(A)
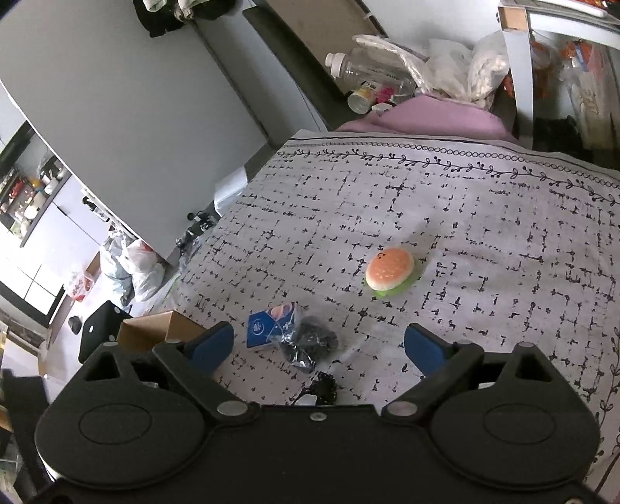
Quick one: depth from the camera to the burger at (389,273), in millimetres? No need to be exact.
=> 309 mm
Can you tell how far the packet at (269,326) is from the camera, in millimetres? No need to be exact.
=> 350 mm
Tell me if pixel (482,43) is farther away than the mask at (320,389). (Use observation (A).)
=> yes
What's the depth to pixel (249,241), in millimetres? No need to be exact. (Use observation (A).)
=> 495 mm
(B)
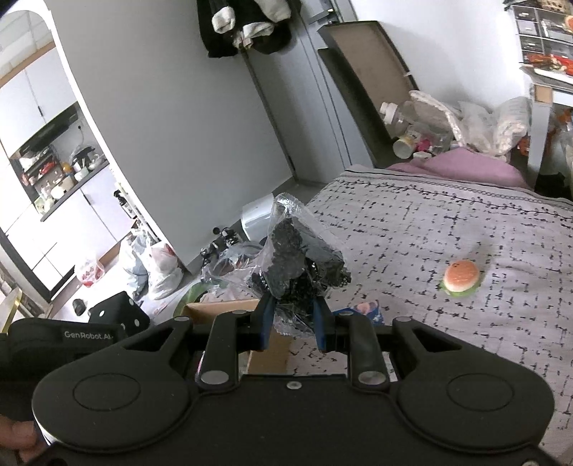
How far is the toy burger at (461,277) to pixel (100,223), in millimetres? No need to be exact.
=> 2566 mm
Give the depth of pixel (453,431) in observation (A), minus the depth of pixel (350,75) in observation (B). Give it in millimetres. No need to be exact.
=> -603 mm
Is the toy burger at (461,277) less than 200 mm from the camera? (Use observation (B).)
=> no
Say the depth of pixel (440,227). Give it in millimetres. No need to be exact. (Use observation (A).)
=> 344 mm
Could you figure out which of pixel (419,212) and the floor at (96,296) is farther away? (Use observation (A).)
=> the floor at (96,296)
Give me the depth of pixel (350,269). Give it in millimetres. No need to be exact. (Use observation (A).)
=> 373 mm
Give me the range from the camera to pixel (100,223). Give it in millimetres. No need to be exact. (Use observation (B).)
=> 1947 mm
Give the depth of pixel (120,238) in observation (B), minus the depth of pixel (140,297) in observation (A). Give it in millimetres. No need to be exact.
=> 769 mm
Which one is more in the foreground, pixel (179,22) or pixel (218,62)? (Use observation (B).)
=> pixel (179,22)
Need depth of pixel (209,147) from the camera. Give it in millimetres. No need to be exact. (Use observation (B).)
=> 1336 mm
